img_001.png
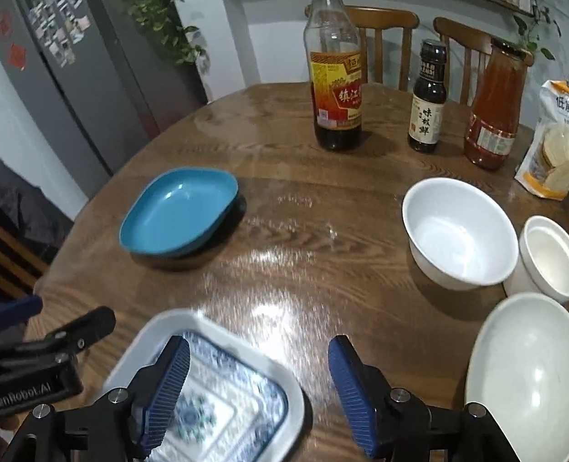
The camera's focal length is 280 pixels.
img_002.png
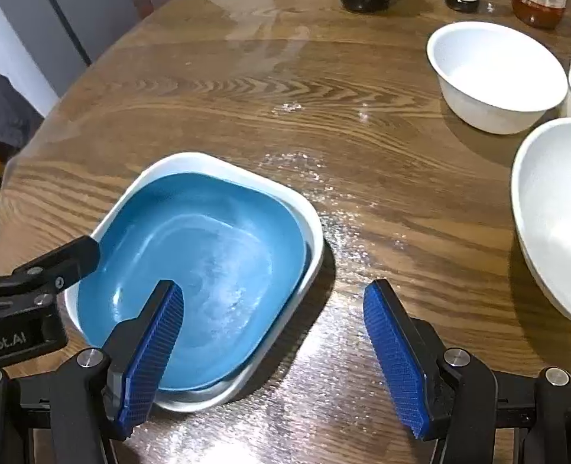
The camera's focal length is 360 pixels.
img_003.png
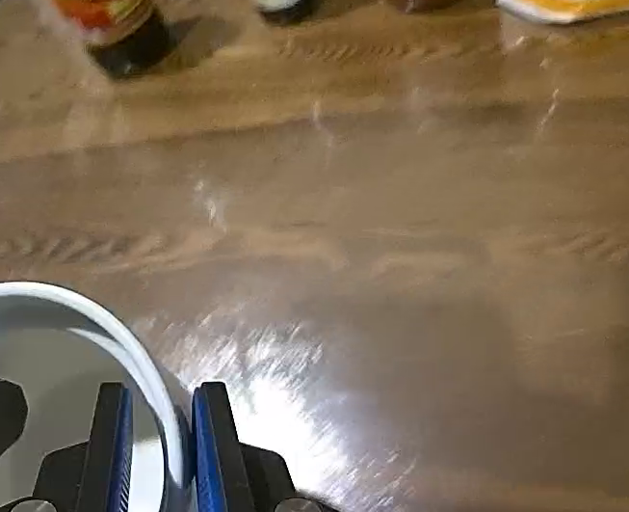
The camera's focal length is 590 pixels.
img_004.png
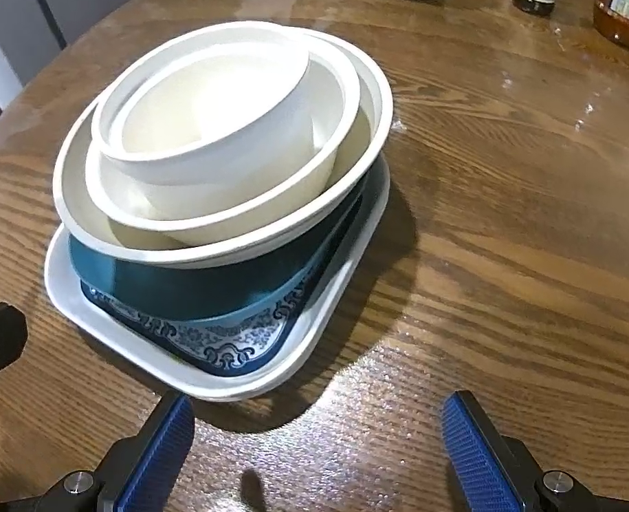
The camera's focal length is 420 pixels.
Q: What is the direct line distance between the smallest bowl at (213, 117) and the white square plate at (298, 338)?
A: The distance from the smallest bowl at (213, 117) to the white square plate at (298, 338) is 104 millimeters.
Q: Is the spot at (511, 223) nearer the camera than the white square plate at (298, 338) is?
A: no
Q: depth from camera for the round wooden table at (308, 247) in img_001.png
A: Along the camera's viewing axis, the round wooden table at (308, 247) in img_001.png is 268 millimeters out.
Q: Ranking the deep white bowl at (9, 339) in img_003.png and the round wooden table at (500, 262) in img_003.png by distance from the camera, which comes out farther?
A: Between the deep white bowl at (9, 339) in img_003.png and the round wooden table at (500, 262) in img_003.png, the greater distance from the camera belongs to the round wooden table.
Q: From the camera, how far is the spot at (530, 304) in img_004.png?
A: The camera is separated from the spot at (530, 304) in img_004.png by 177 millimeters.
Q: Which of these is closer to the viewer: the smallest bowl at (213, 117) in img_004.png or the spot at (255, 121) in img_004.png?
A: Between the smallest bowl at (213, 117) in img_004.png and the spot at (255, 121) in img_004.png, the one more in the foreground is the spot at (255, 121) in img_004.png.
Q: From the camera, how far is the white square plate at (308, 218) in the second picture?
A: Seen from the camera, the white square plate at (308, 218) in the second picture lies at a depth of 206 millimeters.
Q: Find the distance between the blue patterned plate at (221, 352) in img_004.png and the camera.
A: The distance from the camera to the blue patterned plate at (221, 352) in img_004.png comes out to 169 millimeters.
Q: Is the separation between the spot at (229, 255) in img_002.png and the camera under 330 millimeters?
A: yes
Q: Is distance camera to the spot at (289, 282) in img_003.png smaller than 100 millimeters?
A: no
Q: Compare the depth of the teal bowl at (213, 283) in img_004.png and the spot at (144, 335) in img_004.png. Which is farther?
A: Of the teal bowl at (213, 283) in img_004.png and the spot at (144, 335) in img_004.png, the more remote from the camera is the spot at (144, 335) in img_004.png.
